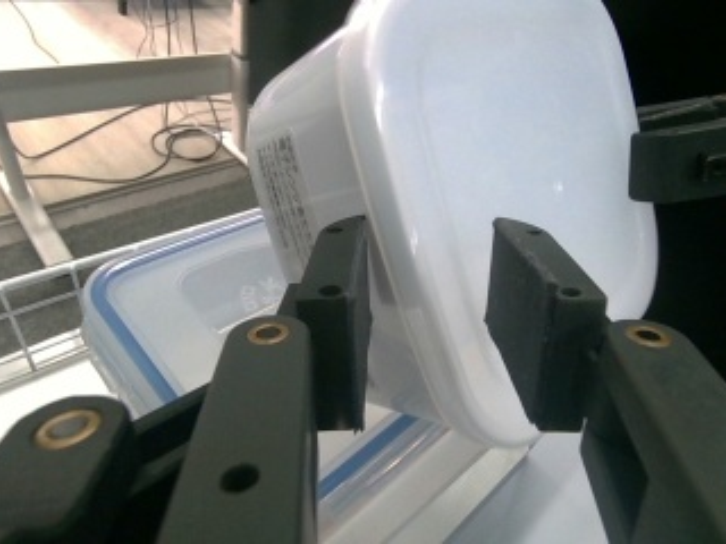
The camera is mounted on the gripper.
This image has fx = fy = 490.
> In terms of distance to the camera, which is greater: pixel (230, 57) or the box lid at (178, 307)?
pixel (230, 57)
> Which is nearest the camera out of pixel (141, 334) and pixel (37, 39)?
pixel (141, 334)
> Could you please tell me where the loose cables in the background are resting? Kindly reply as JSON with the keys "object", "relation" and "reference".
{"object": "cables", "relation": "on", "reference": "floor"}
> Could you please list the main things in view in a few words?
Plastic containers, black gripper fingers, wire rack, cables, table frame
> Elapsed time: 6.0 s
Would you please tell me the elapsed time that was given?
The elapsed time given is 6.0 s.
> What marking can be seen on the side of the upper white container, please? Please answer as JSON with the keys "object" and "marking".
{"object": "white container", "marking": "label with dark printed text"}
